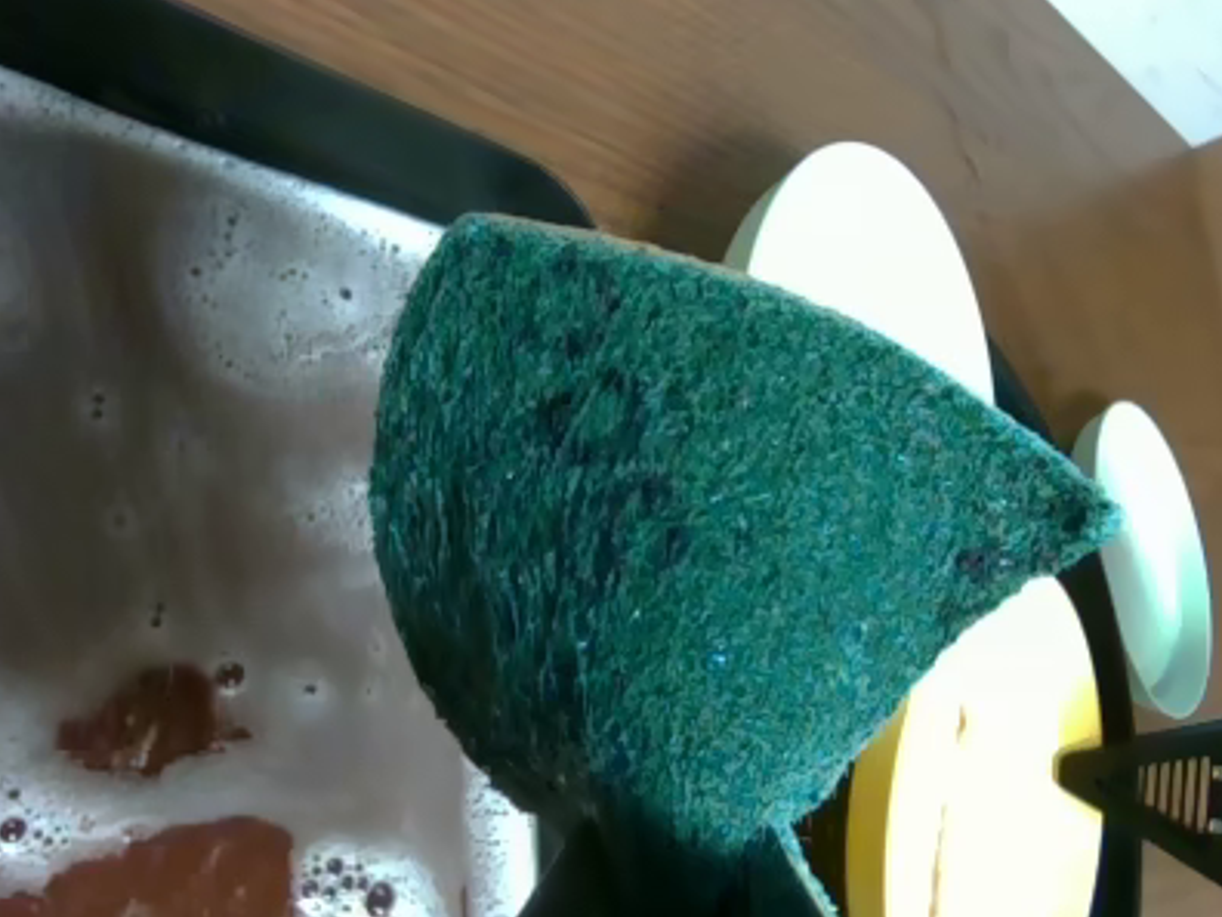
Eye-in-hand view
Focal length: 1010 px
1. narrower than 3.5 centimeters, the green sponge?
No.
2. How far apart, point to point, are the green sponge near column 708, row 514 and the yellow plate near column 976, row 841? I need it in cm. Answer in a sentence.
The distance from the green sponge near column 708, row 514 to the yellow plate near column 976, row 841 is 35.2 centimeters.
3. i need the depth for the green sponge
I need it in cm. Answer in a sentence.
From the lens, the green sponge is about 8.6 centimeters away.
